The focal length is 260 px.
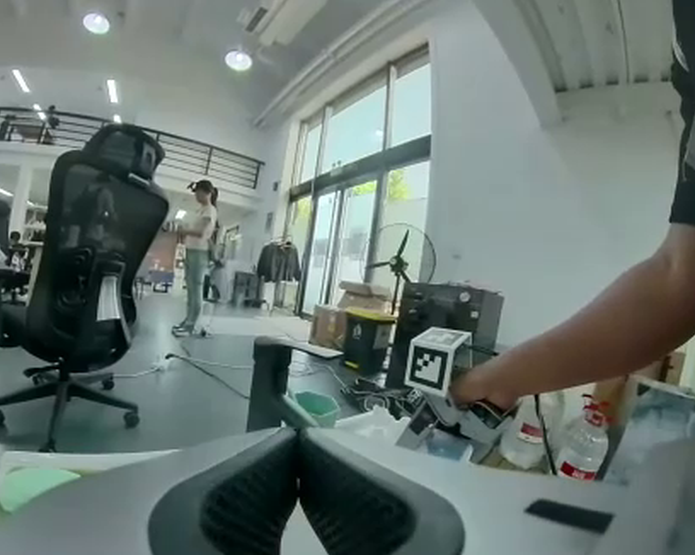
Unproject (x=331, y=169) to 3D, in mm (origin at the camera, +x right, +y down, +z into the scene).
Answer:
(-261, -2039, 4738)

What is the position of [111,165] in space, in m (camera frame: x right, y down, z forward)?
(-0.722, -0.385, 0.588)

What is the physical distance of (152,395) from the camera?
3.484 feet

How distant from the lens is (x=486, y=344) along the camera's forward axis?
5.715ft

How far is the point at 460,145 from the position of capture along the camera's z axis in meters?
2.635

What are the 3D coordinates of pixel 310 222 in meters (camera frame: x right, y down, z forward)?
(-0.698, -1.097, 5.013)

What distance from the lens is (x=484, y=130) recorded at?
2445mm

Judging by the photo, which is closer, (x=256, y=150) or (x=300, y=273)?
(x=300, y=273)

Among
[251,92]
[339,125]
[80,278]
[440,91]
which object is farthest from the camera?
[251,92]

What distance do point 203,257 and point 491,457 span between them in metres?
2.941

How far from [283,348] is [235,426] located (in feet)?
3.682

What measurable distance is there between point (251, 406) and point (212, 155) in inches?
271.38

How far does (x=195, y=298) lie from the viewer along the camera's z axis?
2.391 metres

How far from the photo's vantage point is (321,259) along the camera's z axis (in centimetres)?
473.3

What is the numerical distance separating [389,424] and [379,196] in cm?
370.7

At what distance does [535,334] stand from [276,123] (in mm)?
6980

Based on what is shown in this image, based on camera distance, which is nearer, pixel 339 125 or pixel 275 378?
pixel 275 378

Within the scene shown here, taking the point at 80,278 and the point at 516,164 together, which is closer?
the point at 80,278

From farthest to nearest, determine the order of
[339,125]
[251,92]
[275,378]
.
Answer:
[251,92] > [339,125] > [275,378]

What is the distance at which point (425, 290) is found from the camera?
73.74 inches

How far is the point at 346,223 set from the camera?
14.274 feet

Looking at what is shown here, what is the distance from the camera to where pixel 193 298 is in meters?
2.384

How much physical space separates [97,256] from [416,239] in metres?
2.945
